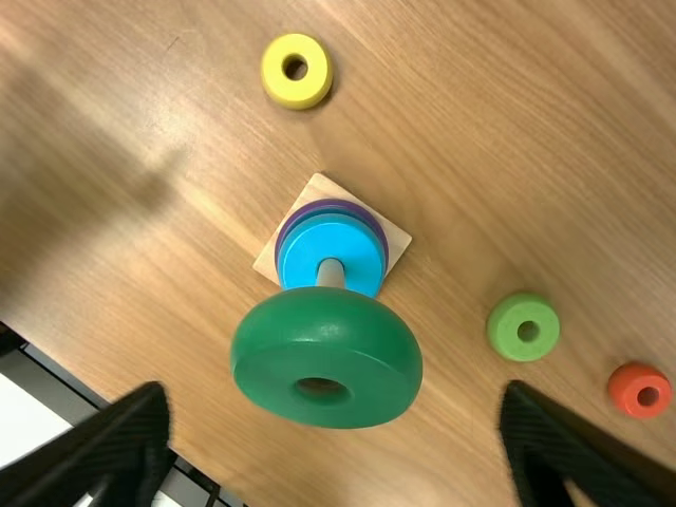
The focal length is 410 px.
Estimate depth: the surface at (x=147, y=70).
28.9 cm
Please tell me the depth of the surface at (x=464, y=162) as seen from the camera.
30.2 cm
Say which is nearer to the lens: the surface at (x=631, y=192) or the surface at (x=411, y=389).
the surface at (x=411, y=389)
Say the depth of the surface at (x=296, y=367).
11.4 cm
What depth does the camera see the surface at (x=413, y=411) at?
33.9 cm
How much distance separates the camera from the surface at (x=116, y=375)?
33.0 cm
